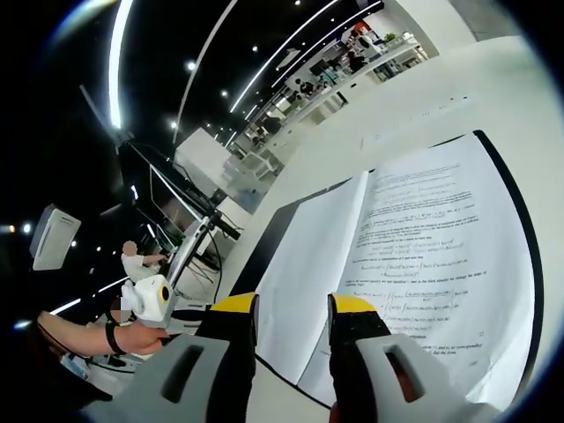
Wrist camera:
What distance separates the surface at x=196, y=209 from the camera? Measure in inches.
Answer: 20.4 inches
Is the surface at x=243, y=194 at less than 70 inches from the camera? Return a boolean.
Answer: false
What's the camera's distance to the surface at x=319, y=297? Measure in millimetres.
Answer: 188 millimetres
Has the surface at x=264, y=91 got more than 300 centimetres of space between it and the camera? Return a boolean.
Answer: true
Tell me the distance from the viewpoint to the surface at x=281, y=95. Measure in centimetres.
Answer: 442.8 centimetres
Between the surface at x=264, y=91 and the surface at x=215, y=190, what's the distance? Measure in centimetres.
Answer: 315.9 centimetres
